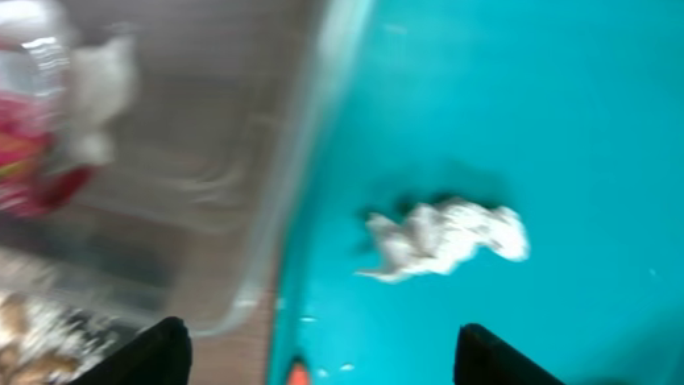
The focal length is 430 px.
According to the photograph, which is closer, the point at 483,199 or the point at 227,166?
the point at 227,166

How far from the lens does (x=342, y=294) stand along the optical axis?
275 millimetres

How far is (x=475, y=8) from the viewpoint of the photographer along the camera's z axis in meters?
0.230

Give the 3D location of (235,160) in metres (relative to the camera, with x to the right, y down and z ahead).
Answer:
(-0.061, -0.018, 0.242)

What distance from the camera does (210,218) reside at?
0.828 feet

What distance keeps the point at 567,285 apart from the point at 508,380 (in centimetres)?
25.0

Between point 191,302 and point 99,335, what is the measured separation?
63 mm

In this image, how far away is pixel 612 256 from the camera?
0.285 metres

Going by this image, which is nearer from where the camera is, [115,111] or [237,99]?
[115,111]

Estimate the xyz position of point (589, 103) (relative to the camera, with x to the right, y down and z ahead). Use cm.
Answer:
(14.3, -5.2, 25.2)

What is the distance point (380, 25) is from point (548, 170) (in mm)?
133

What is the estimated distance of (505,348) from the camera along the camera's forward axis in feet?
0.261

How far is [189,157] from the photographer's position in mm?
239

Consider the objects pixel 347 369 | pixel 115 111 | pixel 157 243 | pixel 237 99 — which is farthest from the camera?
pixel 347 369

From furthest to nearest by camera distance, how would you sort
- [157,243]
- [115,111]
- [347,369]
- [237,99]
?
1. [347,369]
2. [157,243]
3. [237,99]
4. [115,111]

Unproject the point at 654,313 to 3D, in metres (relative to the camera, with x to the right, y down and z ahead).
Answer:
(0.215, 0.083, 0.302)

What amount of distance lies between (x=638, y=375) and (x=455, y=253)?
193 mm

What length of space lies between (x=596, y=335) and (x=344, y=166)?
21.6 centimetres

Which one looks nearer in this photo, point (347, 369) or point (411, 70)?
point (411, 70)

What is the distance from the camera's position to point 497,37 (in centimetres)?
23.6

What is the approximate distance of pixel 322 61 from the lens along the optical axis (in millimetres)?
230

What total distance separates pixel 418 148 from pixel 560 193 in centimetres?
9.5

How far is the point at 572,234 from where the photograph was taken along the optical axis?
0.277 metres
